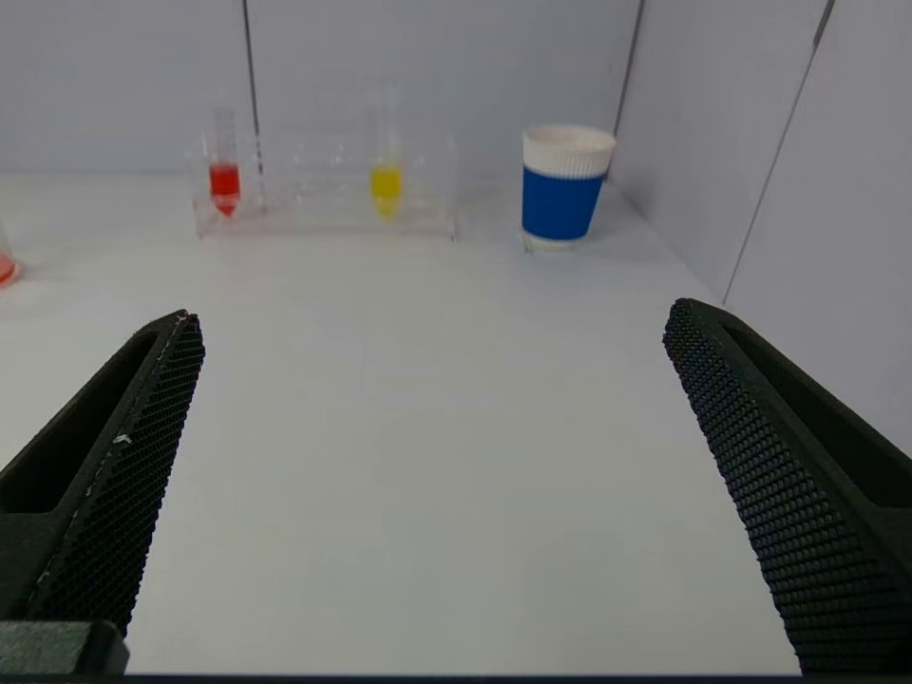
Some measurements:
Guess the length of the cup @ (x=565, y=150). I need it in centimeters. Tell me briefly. 11.0cm, roughly.
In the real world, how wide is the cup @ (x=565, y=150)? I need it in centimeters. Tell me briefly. My estimate is 6.4cm.
